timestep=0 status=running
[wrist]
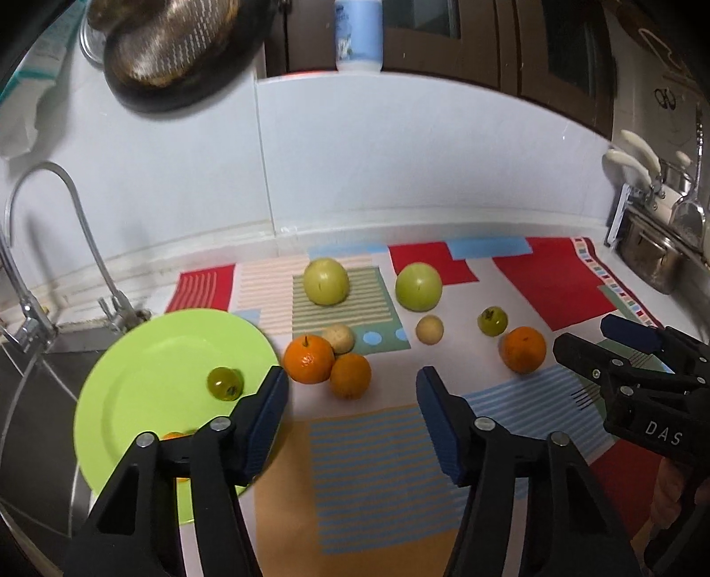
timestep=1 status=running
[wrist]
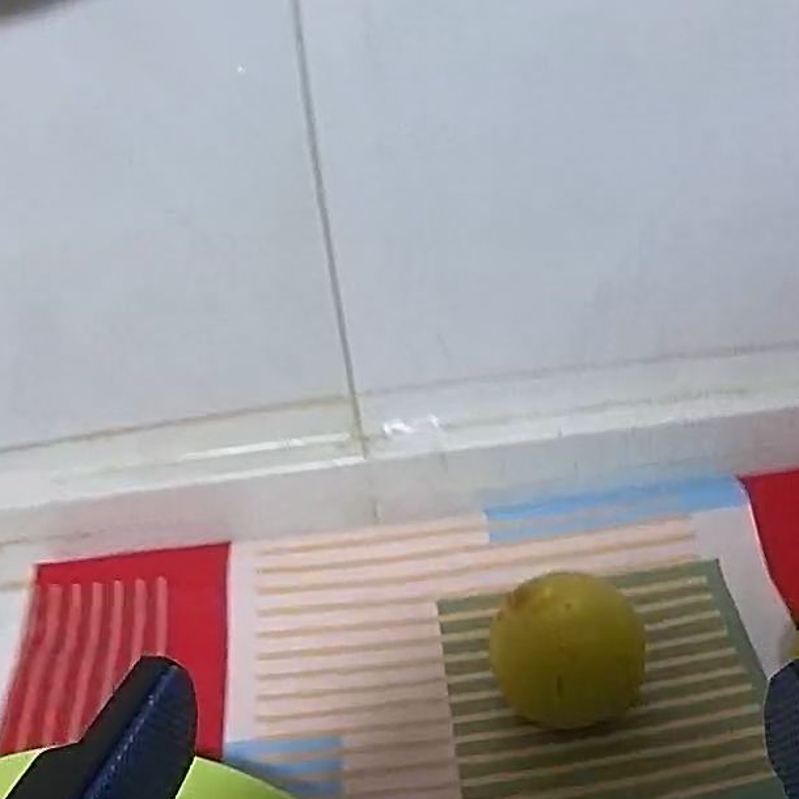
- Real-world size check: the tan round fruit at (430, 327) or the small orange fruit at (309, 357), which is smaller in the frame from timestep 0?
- The tan round fruit.
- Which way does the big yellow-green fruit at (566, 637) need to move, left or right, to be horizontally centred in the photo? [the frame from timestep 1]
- Left.
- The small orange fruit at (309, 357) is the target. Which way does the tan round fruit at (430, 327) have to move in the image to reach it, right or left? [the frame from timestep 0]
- Left.
